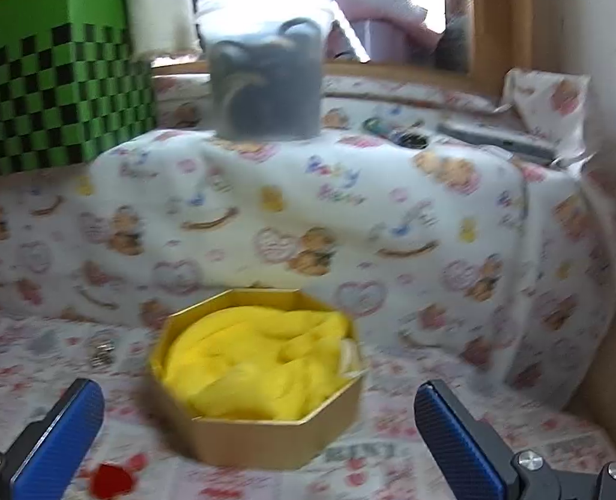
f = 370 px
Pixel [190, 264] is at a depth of 24.4 cm.
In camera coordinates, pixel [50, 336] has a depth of 23.9 cm.
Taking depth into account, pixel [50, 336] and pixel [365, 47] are 42.7 cm apart.
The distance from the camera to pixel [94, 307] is 26.3 cm.
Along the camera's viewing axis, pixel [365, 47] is 36.9 cm out.
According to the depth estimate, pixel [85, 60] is 17.3 cm from the camera.
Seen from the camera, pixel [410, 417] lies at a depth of 20.3 cm.
